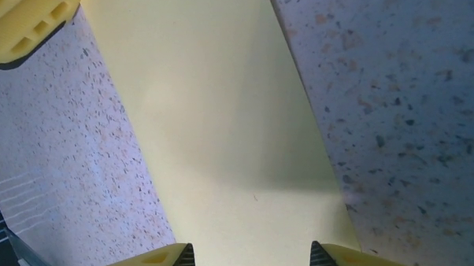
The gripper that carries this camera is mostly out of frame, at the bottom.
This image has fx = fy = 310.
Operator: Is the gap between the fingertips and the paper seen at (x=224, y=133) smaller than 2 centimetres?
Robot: no
